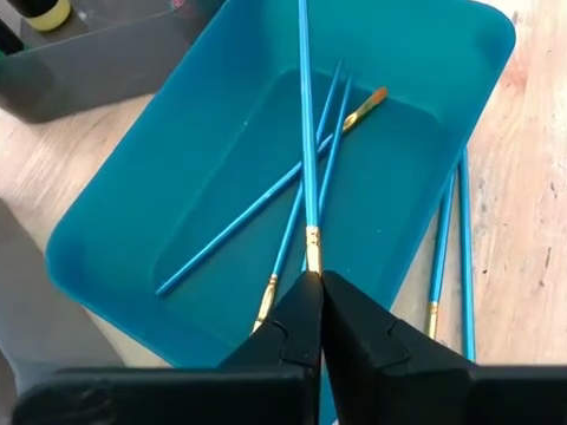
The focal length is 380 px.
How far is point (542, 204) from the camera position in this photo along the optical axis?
0.639 feet

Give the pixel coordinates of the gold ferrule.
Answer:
(312, 250)

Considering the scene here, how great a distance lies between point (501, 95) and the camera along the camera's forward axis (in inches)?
8.69

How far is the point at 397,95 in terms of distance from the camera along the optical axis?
22.4 cm

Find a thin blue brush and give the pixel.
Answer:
(305, 118)

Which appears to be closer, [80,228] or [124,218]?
[80,228]

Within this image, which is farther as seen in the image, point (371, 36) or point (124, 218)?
point (371, 36)

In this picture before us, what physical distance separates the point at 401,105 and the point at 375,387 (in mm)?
195

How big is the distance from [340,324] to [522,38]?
0.240 metres

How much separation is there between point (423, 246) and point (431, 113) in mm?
78

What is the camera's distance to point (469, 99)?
0.192m

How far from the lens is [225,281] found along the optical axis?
20.2 cm

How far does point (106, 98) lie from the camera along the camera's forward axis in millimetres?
248

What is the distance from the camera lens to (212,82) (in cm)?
19.7

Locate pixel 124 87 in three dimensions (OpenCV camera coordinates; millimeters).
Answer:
(-101, -79, 242)

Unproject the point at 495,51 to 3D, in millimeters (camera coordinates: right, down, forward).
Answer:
(92, -70, 166)

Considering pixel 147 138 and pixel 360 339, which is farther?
pixel 147 138

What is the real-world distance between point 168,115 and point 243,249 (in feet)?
0.258

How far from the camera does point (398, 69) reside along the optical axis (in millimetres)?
211
